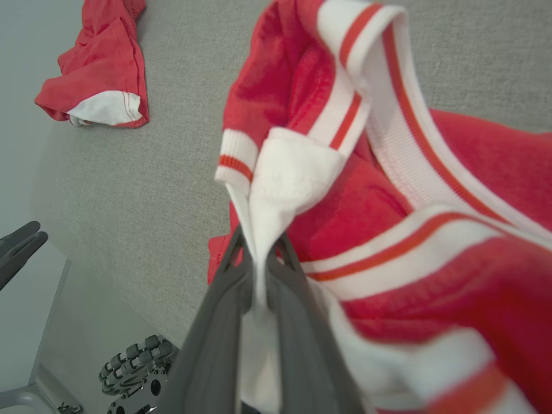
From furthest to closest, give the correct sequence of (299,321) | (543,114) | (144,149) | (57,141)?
(57,141), (144,149), (543,114), (299,321)

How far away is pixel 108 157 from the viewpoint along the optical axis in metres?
0.320

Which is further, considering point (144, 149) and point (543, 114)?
point (144, 149)

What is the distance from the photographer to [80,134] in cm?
36.6

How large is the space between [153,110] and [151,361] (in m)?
0.392

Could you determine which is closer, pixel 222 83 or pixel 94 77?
pixel 222 83

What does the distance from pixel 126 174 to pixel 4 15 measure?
61.9 centimetres

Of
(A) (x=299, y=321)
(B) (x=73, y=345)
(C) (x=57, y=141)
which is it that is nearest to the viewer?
(A) (x=299, y=321)

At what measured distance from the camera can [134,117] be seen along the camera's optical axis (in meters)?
0.290

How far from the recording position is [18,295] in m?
0.715

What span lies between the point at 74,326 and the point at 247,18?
0.901m

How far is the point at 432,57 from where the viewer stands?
7.05 inches

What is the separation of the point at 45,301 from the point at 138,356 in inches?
22.57

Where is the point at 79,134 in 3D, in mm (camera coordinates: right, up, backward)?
(-272, 101, -367)

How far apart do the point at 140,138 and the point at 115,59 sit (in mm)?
127

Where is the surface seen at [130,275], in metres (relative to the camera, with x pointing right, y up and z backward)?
(-0.147, -0.070, -0.275)

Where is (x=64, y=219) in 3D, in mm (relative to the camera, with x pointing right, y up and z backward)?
(-282, -18, -352)

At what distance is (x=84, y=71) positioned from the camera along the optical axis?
0.996ft

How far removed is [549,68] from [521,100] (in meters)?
0.022

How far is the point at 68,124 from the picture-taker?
392 mm

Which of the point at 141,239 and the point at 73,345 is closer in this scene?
the point at 141,239

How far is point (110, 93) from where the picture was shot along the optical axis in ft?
0.949

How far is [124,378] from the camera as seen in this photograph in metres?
0.430
